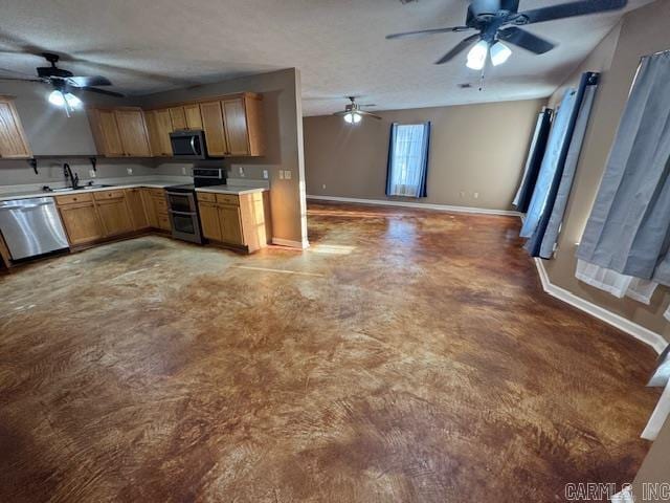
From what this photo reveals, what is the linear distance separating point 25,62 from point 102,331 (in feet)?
11.0

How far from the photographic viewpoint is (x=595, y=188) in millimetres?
2588

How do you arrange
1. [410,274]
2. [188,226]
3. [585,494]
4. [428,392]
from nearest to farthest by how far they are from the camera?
[585,494] < [428,392] < [410,274] < [188,226]

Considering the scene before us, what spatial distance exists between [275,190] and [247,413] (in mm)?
3390

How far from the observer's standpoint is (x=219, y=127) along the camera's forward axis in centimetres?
416

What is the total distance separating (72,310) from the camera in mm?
2756

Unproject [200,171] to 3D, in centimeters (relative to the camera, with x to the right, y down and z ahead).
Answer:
(-235, -140, 477)

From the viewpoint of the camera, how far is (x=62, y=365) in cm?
205

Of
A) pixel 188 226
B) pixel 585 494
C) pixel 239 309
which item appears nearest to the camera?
pixel 585 494

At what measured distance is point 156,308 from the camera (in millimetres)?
2770

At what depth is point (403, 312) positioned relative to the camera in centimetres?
268

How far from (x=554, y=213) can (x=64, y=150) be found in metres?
7.23

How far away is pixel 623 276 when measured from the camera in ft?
7.66

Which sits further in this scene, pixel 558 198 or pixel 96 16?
pixel 558 198

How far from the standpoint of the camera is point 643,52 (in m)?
2.14

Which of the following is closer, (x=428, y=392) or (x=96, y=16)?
(x=428, y=392)

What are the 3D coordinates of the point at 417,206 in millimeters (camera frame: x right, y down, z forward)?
(2243, -1214, 7445)

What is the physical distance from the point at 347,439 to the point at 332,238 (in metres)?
3.74

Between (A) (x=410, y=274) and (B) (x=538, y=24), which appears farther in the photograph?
(A) (x=410, y=274)

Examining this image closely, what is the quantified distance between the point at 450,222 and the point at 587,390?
4.58 meters

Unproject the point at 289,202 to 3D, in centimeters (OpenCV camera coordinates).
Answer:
(-72, -77, 432)

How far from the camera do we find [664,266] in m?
2.03

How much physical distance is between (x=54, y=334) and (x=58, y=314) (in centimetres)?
41
